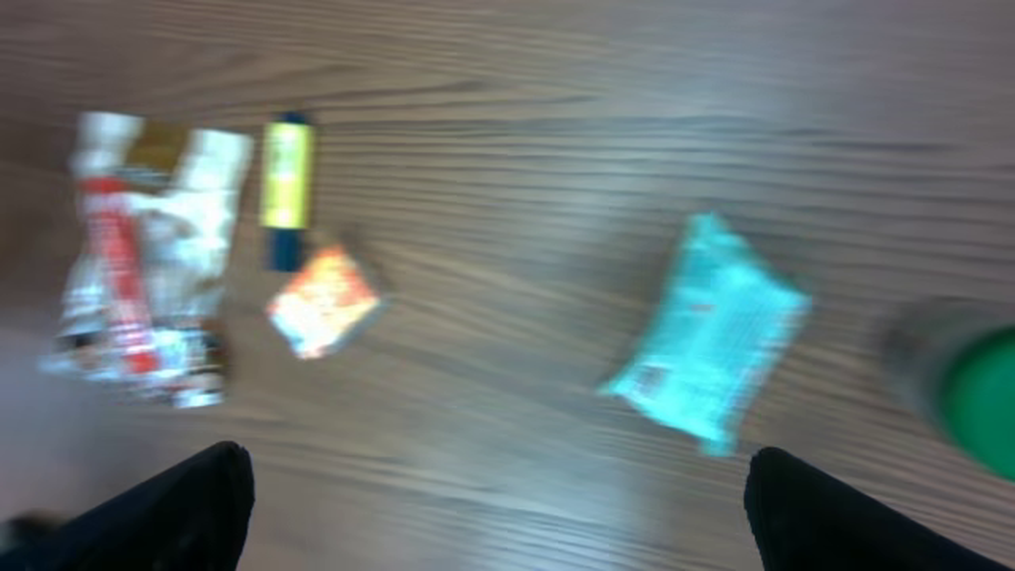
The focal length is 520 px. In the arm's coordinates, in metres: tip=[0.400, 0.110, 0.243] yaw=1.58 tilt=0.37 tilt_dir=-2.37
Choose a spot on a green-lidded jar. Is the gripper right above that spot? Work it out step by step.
Green-lidded jar: pixel (949, 340)
Going straight down, the gripper lands at: (604, 275)
Offset right in the picture ~ 0.168 m
Offset up in the picture ~ -0.018 m
Picture right, in the arm's axes = (cos(yaw), sin(yaw)) = (cos(1.58), sin(1.58)) = (-0.009, 1.000)
Picture up, in the arm's axes = (-sin(yaw), cos(yaw)) = (-1.000, -0.009)
Move = offset right * picture right + offset up * picture up = 0.168 * (-0.009, 1.000) + (-0.018) * (-1.000, -0.009) = (0.016, 0.168) m
Target = tip + move = (0.400, 0.110) + (0.016, 0.168) = (0.416, 0.278) m
Distance to move = sqrt(0.016**2 + 0.168**2) = 0.169 m
Lined up (within 0.02 m)? 0.169 >= 0.02, so no
